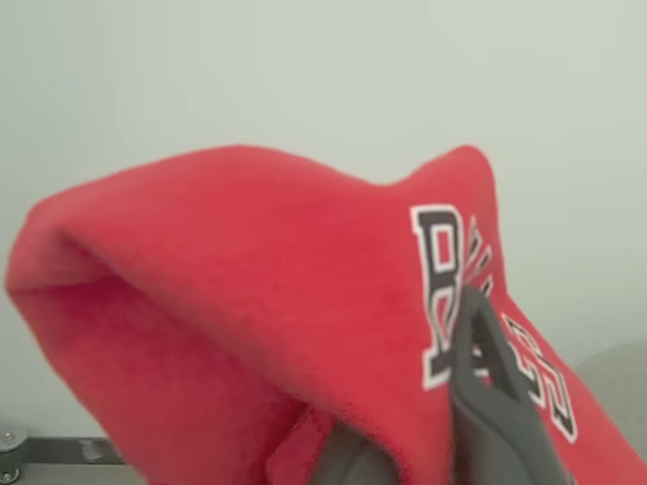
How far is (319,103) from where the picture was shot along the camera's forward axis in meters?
0.760

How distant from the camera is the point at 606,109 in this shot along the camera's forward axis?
0.677 meters

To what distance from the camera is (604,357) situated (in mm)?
503

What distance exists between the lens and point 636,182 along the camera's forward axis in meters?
0.695

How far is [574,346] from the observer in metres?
0.777

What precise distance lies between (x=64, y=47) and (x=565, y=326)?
689 mm

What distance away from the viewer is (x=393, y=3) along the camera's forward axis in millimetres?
700

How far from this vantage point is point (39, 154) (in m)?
0.879

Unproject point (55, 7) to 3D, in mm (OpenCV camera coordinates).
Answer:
(-298, -262, 804)

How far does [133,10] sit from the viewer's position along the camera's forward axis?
0.781 meters

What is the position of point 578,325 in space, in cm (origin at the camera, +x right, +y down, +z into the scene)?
(32.5, 10.3, 77.1)

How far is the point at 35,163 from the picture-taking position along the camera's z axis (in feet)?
2.899

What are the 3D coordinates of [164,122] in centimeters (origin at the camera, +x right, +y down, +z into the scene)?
(-18.5, -14.0, 81.8)
